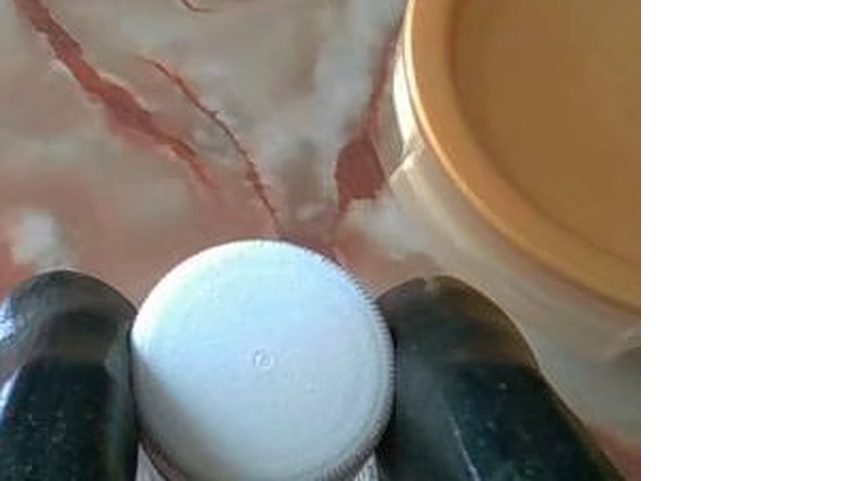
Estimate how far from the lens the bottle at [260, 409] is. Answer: 8.5 cm
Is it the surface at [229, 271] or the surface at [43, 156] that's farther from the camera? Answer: The surface at [43, 156]
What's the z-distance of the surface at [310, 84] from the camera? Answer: 25.9 cm
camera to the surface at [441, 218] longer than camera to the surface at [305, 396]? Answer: Yes
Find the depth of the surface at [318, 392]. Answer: 8.7 cm
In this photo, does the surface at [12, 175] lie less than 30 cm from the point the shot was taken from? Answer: Yes
